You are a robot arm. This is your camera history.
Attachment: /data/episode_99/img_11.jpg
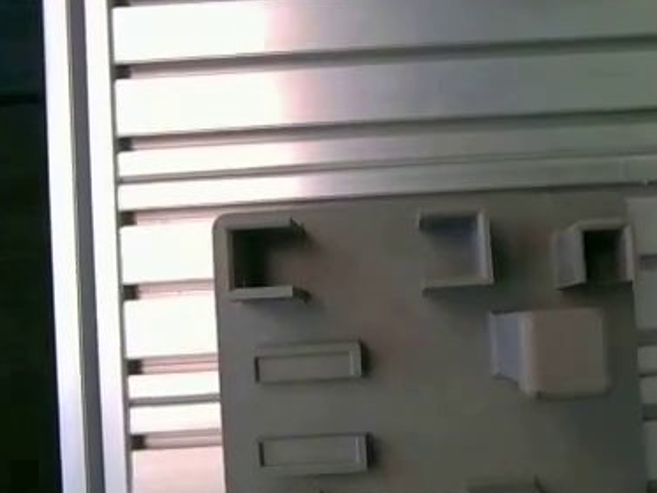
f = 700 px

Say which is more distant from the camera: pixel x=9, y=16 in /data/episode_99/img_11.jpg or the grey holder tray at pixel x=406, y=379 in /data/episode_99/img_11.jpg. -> pixel x=9, y=16 in /data/episode_99/img_11.jpg
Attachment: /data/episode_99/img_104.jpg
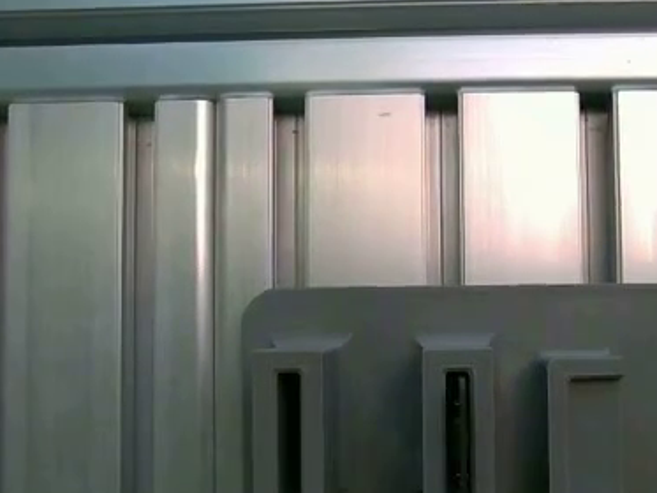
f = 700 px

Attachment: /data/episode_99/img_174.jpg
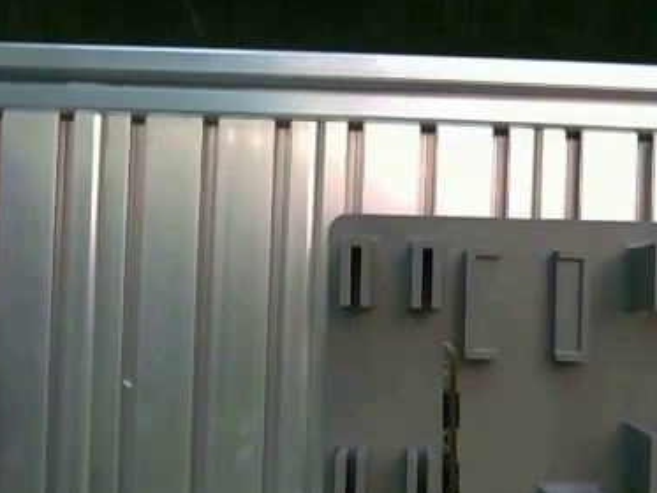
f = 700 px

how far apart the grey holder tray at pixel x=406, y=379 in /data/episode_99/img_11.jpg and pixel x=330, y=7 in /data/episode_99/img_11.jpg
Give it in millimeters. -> 203
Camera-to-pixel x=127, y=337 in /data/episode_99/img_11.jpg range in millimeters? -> 380
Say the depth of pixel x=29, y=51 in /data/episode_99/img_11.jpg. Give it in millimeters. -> 1283
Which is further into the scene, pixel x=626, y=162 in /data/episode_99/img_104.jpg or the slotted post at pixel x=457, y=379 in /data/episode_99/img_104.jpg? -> pixel x=626, y=162 in /data/episode_99/img_104.jpg
